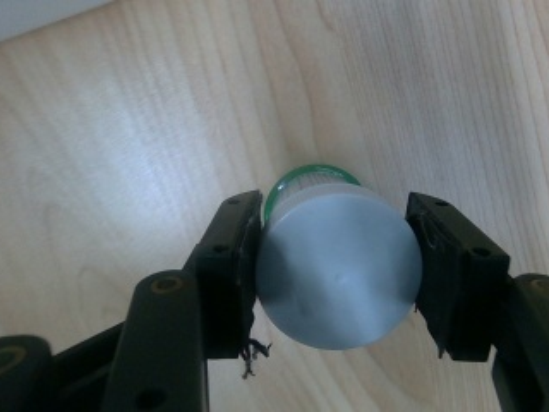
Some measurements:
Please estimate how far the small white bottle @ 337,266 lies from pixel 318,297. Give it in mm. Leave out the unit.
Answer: 8
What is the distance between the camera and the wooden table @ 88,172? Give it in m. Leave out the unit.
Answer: 0.15
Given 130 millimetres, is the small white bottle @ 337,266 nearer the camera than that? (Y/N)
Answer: Y
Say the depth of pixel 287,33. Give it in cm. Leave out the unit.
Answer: 14
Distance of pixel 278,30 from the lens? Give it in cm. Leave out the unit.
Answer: 14
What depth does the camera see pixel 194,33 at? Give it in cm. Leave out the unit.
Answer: 14
